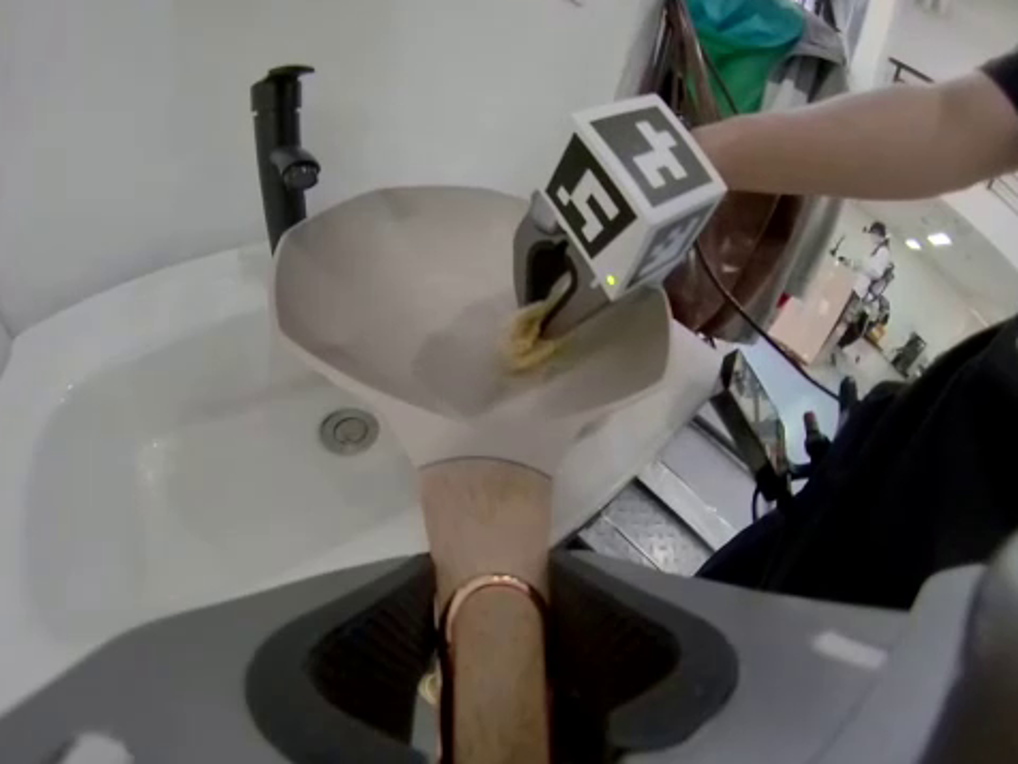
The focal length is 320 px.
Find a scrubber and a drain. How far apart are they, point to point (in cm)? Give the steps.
Scrubber: at (525, 330), depth ≈ 28.2 cm
Drain: at (351, 429), depth ≈ 32.2 cm
Offset in the image plane ≈ 19.7 cm
Depth offset = 32.2 − 28.2 = 4.0 cm
Distance = √(offset in the image plane² + depth offset²) = √(19.7² + 4.0²) = 20.1 cm
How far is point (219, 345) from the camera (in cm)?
25.3
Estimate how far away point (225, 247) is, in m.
0.303
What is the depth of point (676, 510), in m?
0.806
